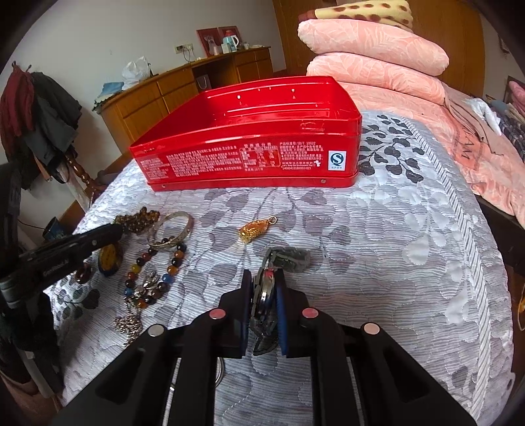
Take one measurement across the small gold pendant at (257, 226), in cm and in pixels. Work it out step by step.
Real size ≈ 3.4 cm
Edges: (240, 238), (273, 216)
Size in pixels = sqrt((273 - 240)^2 + (238 - 216)^2) = 40 px
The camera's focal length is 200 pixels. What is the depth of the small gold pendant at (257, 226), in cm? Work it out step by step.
Depth = focal length * real size / size in pixels = 200 * 3.4 / 40 = 17.0 cm
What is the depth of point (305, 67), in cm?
290.6
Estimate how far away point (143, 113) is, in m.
1.162
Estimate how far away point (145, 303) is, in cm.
13.1
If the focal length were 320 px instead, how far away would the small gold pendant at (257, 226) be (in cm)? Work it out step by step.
Depth = focal length * real size / size in pixels = 320 * 3.4 / 40 = 27.2 cm
